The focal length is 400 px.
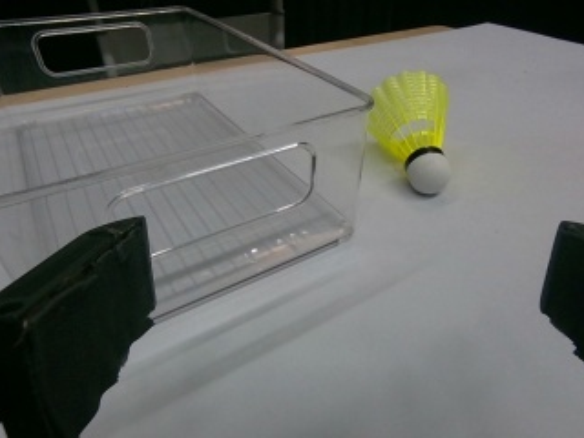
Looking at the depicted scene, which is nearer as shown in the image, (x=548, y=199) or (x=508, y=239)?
(x=508, y=239)

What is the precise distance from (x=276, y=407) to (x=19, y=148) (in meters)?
0.27

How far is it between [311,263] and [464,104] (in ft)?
0.88

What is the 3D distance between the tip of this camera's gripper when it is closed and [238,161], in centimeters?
6.3

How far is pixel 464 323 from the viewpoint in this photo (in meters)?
0.18

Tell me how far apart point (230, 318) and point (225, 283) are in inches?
0.76

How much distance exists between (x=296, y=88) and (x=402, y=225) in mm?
101

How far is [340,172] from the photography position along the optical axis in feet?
0.62

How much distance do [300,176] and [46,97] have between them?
0.22 m

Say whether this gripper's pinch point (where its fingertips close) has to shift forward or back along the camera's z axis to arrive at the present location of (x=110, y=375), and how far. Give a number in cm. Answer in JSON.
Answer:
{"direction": "back", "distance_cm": 3.8}

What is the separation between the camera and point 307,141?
0.545 ft

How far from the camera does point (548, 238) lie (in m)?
0.22

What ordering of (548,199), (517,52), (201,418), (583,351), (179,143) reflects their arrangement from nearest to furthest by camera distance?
(583,351), (201,418), (548,199), (179,143), (517,52)

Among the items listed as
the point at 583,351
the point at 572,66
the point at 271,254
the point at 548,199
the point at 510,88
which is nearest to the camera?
the point at 583,351

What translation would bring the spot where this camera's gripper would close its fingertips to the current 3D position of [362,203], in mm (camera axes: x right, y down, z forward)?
(30, -17, 136)

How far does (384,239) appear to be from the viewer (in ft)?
0.73

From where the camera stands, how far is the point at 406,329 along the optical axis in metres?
0.17

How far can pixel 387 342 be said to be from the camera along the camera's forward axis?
0.17 m

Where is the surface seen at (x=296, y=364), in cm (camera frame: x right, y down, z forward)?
(0.2, 5.9, 16.2)

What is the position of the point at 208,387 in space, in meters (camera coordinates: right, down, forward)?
(-0.032, 0.065, 0.154)

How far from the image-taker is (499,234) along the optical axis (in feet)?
0.74

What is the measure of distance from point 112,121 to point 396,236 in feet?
0.85

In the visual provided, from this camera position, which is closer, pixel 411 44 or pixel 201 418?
pixel 201 418

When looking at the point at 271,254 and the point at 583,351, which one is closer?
the point at 583,351

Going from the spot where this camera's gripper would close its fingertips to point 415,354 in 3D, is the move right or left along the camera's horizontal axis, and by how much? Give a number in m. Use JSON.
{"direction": "right", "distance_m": 0.037}

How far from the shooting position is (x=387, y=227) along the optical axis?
231mm

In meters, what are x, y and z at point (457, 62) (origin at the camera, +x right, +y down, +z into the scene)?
(0.204, -0.193, 0.479)
